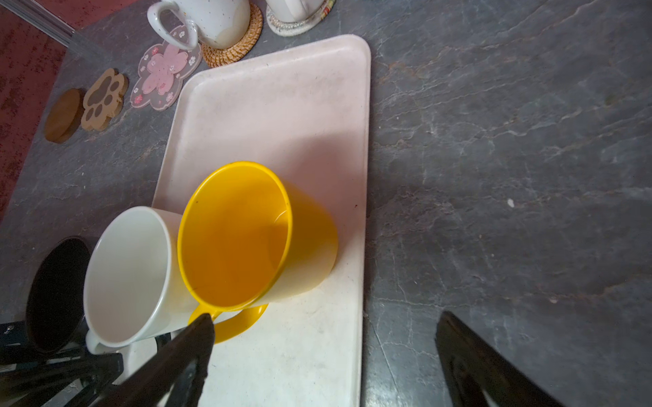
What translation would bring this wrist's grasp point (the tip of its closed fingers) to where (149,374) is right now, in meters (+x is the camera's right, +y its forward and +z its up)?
(-0.048, -0.030, 0.003)

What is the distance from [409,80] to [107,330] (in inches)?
11.97

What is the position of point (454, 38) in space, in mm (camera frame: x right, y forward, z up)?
(128, 220, 143)

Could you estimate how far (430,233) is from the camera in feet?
0.615

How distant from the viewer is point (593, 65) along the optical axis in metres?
0.176

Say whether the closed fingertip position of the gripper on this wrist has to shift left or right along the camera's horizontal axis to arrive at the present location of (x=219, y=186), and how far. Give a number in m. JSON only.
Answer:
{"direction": "left", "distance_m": 0.071}

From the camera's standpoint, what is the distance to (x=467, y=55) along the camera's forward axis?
212mm

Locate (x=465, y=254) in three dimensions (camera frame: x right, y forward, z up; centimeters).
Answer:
(11.1, 17.6, -4.1)

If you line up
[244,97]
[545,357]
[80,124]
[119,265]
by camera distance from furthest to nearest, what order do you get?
[80,124]
[244,97]
[119,265]
[545,357]

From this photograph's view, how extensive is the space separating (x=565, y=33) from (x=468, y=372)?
0.262m

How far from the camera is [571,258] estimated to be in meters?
0.154

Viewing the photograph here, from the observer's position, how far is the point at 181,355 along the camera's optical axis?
2.97 inches

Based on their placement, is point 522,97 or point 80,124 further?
point 80,124

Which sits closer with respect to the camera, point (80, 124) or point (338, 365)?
point (338, 365)

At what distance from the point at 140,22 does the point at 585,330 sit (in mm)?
739

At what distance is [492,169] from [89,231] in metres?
0.524

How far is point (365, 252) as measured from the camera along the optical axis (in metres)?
0.201

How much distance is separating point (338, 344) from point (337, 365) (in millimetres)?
14

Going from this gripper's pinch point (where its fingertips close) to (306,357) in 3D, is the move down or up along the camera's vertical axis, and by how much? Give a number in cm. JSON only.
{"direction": "down", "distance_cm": 7.7}

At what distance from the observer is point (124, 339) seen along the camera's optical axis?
13.9 cm

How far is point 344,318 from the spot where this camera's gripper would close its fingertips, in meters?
0.109

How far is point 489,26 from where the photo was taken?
211 millimetres

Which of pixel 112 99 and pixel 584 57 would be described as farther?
pixel 112 99

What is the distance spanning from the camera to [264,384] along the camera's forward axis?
7.92 inches

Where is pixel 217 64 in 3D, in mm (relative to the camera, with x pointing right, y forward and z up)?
(-150, 330, 180)

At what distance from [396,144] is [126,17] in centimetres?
64.0

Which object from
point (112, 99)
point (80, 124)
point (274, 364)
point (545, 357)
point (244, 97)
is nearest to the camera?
point (545, 357)
